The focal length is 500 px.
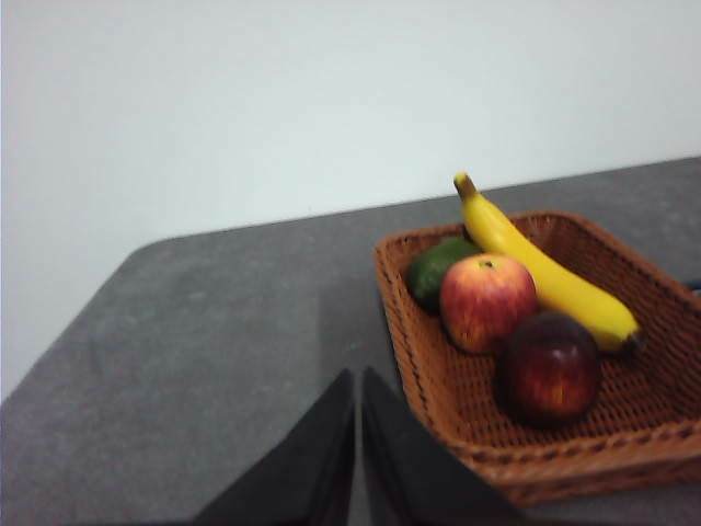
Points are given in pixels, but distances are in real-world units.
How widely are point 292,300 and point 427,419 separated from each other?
0.929 ft

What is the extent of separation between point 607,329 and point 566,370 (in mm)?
74

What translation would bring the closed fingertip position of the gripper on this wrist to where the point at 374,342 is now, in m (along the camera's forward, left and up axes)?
(0.300, -0.012, -0.037)

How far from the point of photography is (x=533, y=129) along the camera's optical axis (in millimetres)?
724

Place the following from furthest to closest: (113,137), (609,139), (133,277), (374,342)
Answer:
(609,139), (113,137), (133,277), (374,342)

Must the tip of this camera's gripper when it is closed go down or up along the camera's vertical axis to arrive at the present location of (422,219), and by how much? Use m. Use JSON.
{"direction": "up", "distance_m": 0.090}

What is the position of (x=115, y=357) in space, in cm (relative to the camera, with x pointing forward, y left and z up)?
(45.2, 22.0, -8.5)

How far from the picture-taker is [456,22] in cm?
65.0

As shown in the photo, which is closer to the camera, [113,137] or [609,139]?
[113,137]

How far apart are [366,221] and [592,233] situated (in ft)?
1.10

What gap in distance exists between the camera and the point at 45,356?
1.541 ft

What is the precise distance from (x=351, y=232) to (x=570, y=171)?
0.36 meters

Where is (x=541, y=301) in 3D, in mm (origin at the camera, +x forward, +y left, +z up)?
(377, -138, -29)

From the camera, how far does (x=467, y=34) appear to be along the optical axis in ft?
2.16

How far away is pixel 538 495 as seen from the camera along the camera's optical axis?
0.831 ft

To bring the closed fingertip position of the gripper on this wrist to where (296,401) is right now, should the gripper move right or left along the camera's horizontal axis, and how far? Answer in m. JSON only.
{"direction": "left", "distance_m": 0.047}

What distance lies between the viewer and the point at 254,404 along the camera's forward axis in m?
0.37

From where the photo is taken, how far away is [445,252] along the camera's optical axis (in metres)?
0.42

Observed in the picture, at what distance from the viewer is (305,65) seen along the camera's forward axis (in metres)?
0.65

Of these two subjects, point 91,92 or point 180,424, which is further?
point 91,92

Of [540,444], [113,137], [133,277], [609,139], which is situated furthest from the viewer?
[609,139]

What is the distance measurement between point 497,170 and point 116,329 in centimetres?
55.2

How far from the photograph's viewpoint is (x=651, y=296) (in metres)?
0.34

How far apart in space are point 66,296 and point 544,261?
0.70 m

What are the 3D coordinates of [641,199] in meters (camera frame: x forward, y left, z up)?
(0.635, -0.359, 0.081)

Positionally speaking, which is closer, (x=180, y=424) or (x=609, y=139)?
(x=180, y=424)

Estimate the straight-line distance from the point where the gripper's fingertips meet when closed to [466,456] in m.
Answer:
0.13
